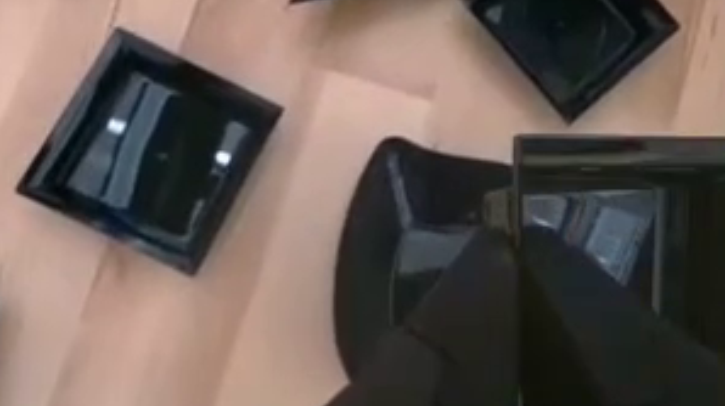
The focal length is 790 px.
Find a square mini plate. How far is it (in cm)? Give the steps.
Position in the image: (149, 154)
Endpoints: (66, 108), (236, 192)
Size in the image = √((236 − 66)² + (192 − 108)²) = 190 px
Real size ≈ 6.1 cm
Depth = focal length × real size ÷ size in the image = 790 × 6.1 ÷ 190 = 25.4 cm
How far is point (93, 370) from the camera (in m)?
0.252
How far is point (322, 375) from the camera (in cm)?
26.4
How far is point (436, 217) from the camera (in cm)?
26.1
